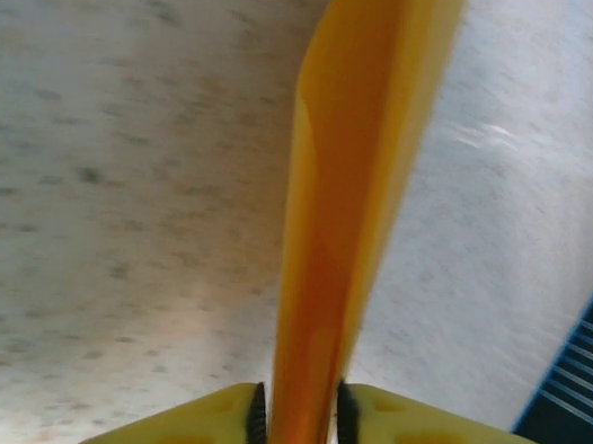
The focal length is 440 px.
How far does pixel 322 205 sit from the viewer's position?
10.4 cm

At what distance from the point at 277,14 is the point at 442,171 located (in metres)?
0.107

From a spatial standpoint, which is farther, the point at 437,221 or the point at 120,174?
the point at 437,221

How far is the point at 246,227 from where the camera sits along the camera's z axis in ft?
0.414

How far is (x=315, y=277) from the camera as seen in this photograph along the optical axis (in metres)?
0.102

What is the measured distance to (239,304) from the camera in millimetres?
134

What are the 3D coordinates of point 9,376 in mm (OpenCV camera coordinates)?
(-63, 34, 94)

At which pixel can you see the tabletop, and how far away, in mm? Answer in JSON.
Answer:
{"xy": [80, 192], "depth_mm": 92}

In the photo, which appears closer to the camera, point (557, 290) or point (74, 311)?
point (74, 311)

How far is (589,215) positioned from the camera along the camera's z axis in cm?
38.5

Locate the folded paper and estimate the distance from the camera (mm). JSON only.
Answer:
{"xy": [362, 192], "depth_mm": 107}

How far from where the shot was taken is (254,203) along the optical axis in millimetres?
125

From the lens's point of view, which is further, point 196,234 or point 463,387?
point 463,387

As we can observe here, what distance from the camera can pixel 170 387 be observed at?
127mm

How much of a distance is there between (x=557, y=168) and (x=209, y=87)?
10.28 inches

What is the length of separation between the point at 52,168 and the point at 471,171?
0.580 feet

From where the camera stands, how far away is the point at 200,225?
11.5 centimetres

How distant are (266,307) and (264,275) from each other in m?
0.012

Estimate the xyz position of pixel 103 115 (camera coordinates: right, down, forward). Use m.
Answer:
(-0.039, -0.022, 0.090)
